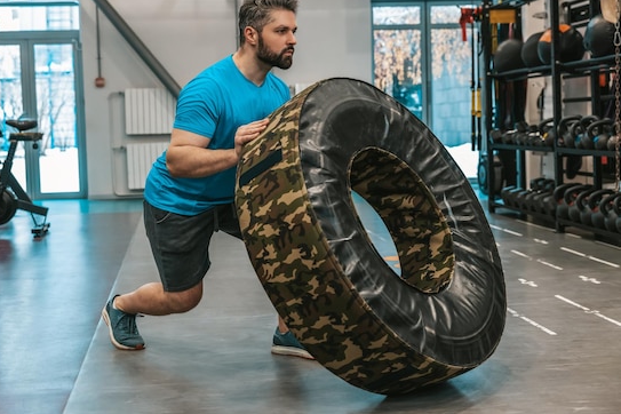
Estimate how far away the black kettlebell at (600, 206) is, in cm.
571.5
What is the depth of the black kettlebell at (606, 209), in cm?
549.6
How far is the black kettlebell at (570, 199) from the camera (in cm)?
612.1
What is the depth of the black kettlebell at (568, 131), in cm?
618.4
